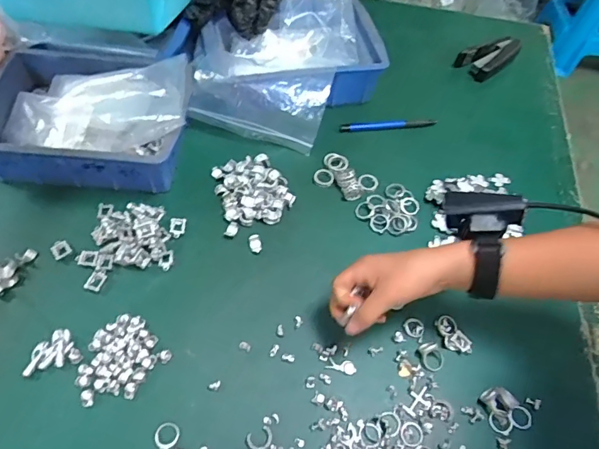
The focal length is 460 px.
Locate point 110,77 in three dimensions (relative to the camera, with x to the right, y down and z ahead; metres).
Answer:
(-0.235, -0.183, 0.567)

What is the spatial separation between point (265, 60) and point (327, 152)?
0.19 metres

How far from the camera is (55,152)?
512mm

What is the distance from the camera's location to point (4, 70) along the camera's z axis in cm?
58.1

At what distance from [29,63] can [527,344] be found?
71.0 cm

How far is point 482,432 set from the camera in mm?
440

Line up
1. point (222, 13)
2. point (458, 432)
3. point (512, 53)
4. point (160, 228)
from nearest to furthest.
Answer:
point (458, 432)
point (160, 228)
point (222, 13)
point (512, 53)

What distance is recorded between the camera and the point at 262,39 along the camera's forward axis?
2.338 feet

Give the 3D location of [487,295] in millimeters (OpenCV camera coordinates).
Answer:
(172, 65, 420)

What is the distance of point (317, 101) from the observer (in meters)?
0.60

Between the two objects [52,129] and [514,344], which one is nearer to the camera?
[514,344]

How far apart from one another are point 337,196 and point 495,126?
283 mm

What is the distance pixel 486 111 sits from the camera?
0.69 meters

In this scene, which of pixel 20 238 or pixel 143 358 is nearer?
pixel 143 358

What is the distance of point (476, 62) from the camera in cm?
73.7

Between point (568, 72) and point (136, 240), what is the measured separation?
2.03m

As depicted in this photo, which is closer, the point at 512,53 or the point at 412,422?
the point at 412,422

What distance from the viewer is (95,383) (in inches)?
17.27

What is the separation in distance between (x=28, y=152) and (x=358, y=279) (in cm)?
38.8

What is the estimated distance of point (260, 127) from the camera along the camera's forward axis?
61.6 centimetres

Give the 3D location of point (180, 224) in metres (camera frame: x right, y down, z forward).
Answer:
(-0.141, 0.000, 0.542)

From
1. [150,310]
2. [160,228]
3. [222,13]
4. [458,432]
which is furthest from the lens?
[222,13]

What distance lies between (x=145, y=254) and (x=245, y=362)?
165 millimetres
